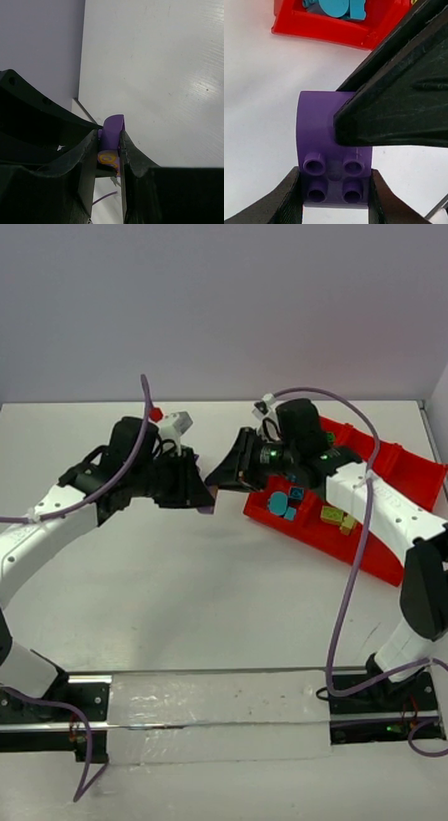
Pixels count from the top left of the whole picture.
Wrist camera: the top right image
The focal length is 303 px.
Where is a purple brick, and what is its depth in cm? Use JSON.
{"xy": [317, 135], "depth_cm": 12.5}
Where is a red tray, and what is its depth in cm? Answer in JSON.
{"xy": [324, 28], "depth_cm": 31.2}
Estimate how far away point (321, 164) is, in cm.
13.3
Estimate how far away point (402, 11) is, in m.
0.320
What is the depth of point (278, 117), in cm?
32.9
